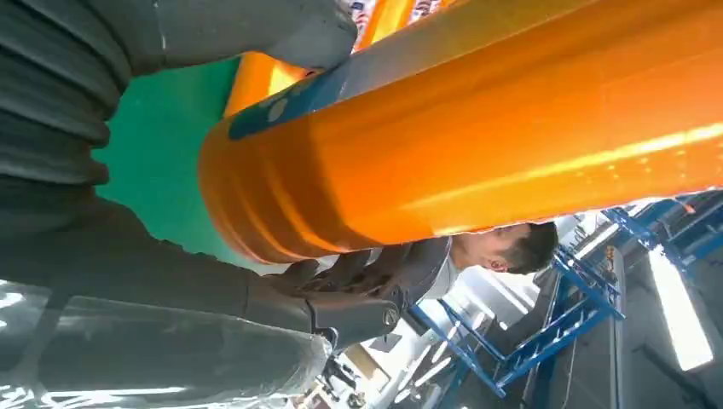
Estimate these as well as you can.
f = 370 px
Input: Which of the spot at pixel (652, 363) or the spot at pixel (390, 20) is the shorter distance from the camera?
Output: the spot at pixel (390, 20)
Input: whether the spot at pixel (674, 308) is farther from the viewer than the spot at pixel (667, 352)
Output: no
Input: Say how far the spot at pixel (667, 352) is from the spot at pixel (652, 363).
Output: 0.5 ft
